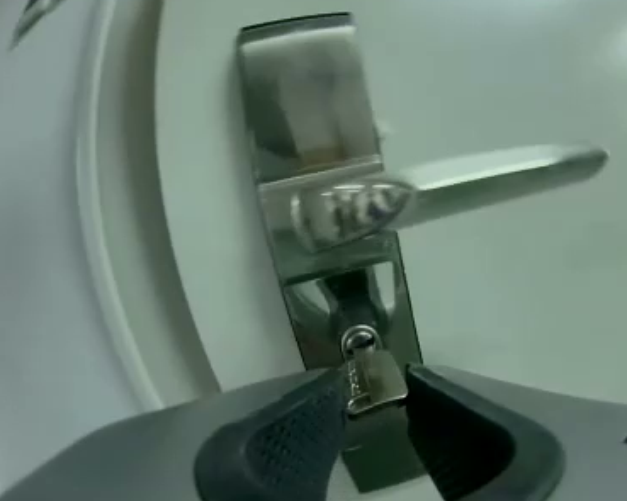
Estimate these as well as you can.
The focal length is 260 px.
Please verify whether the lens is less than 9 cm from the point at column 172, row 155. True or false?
False.
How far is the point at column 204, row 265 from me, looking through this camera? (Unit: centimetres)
14 cm.
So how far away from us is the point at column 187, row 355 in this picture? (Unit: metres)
0.20 m.
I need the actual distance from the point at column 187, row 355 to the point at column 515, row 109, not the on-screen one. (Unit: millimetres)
302 mm.
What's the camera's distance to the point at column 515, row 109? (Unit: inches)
5 in.
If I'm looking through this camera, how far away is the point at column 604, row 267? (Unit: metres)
0.13 m.
